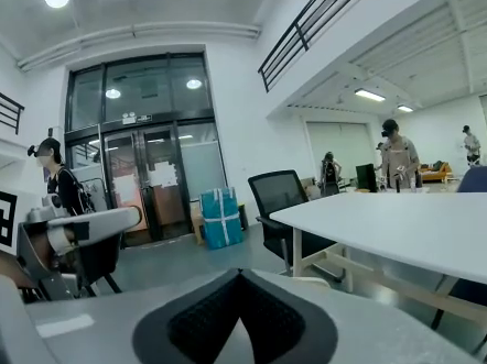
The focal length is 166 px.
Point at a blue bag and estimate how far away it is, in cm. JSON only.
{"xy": [219, 218], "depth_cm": 242.8}
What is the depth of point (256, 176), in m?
1.42
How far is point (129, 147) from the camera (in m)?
3.12
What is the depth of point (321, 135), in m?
4.32
